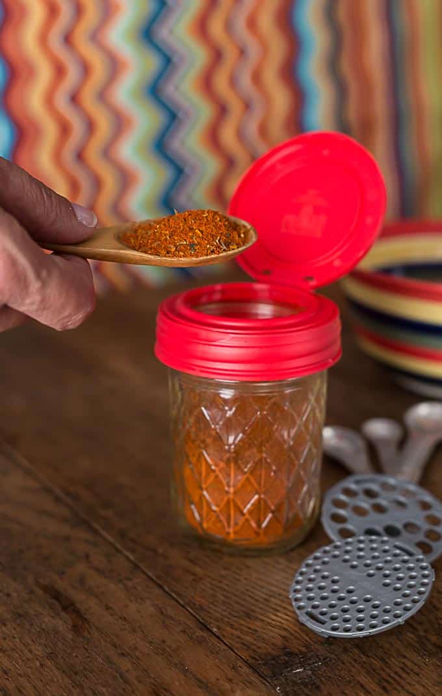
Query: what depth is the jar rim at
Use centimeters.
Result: Somewhere near 46.4 centimeters.
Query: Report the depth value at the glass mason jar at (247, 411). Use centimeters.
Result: It's roughly 48.2 centimeters from the lens.
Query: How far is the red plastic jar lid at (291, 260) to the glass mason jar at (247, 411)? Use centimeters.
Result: Approximately 9.3 centimeters.
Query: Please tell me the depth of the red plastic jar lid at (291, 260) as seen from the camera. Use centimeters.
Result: Depth: 54.6 centimeters.
